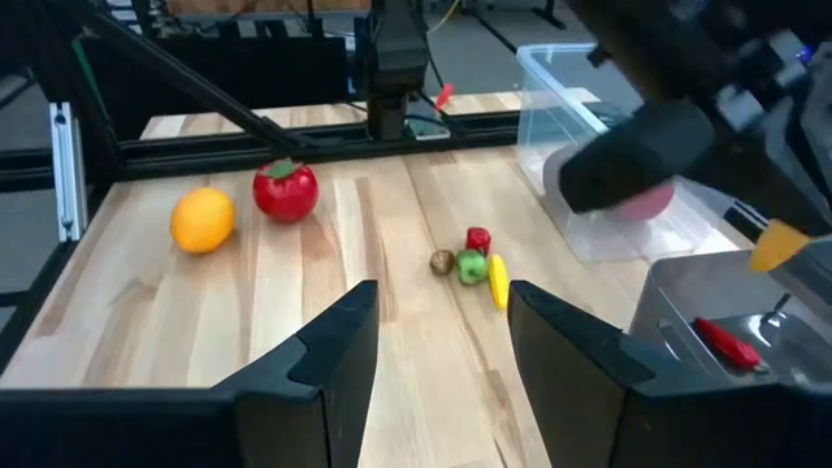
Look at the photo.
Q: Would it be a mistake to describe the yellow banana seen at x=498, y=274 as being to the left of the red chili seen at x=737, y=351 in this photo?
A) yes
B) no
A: B
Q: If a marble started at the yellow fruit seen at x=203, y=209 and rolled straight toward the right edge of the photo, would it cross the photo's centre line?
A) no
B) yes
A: B
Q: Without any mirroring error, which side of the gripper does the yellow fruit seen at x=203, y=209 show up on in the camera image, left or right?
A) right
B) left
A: B
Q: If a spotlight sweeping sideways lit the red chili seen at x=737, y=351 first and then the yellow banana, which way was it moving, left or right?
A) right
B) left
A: B
